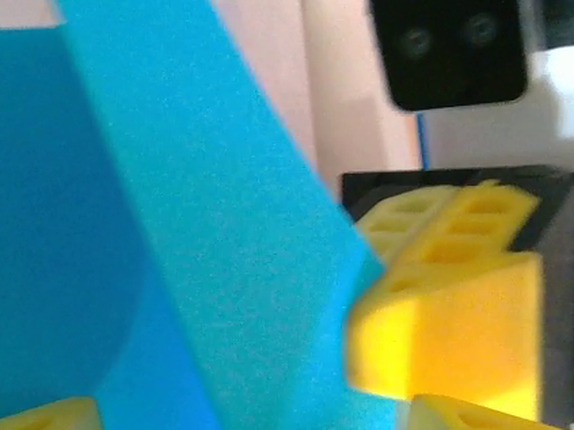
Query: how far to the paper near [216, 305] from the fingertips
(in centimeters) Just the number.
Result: 2.9
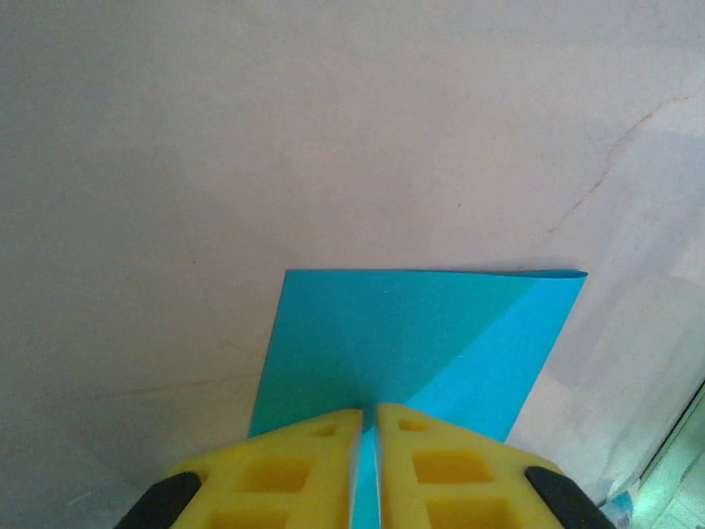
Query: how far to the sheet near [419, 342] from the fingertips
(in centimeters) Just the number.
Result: 2.2
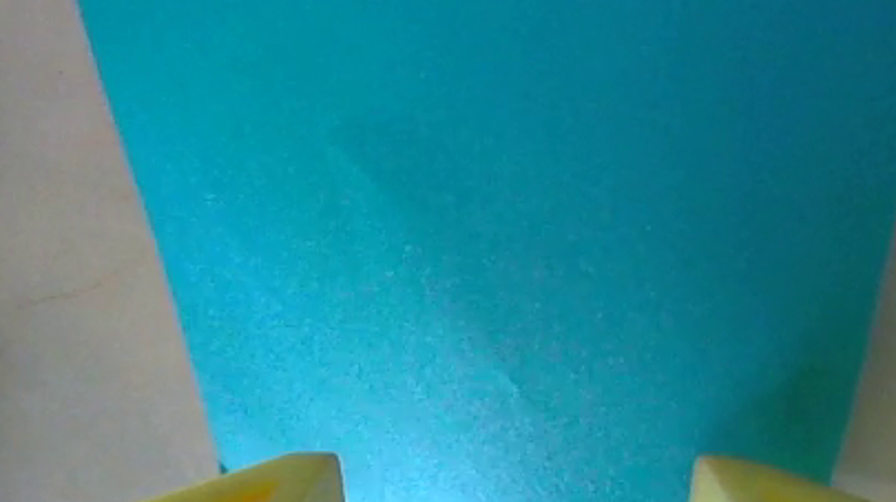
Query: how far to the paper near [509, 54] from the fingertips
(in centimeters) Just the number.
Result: 4.7
